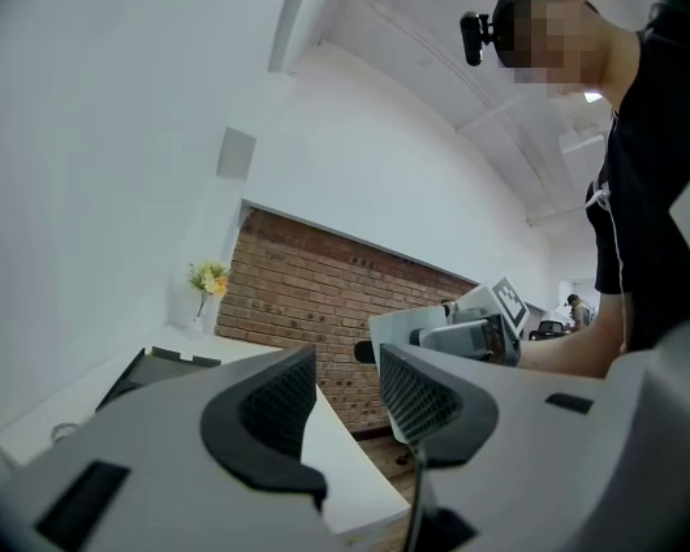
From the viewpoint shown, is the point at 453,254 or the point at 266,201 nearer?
the point at 266,201

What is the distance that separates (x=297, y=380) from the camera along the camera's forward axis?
99mm

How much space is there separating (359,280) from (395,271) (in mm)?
285

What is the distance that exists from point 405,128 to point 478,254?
126.6 centimetres

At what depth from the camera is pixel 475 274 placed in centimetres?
156.7

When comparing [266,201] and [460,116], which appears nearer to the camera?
[266,201]

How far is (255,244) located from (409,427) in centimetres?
103.2

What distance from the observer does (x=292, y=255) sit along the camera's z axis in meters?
1.042

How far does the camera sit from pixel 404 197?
1205 millimetres

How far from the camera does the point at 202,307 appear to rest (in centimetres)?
67.6

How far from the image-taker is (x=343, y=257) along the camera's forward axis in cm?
116.8

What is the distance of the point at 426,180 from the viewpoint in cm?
130.0

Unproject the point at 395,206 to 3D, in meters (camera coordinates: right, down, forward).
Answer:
(0.319, -0.440, 1.174)

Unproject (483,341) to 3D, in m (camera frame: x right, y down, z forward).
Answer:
(0.118, 0.059, 0.146)

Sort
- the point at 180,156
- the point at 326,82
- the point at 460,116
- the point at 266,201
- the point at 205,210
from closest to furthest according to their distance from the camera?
the point at 180,156 < the point at 205,210 < the point at 266,201 < the point at 326,82 < the point at 460,116

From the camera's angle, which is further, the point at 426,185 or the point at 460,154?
the point at 460,154

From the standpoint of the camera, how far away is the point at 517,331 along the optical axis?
16.0 centimetres

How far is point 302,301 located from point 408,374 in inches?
39.92

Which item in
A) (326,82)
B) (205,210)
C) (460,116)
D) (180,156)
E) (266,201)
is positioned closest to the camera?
(180,156)

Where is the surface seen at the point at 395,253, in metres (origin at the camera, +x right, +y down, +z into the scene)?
(0.317, -0.142, 1.213)

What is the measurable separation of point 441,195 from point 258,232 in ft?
4.429

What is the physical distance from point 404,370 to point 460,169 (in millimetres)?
2029

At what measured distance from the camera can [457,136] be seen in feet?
5.061
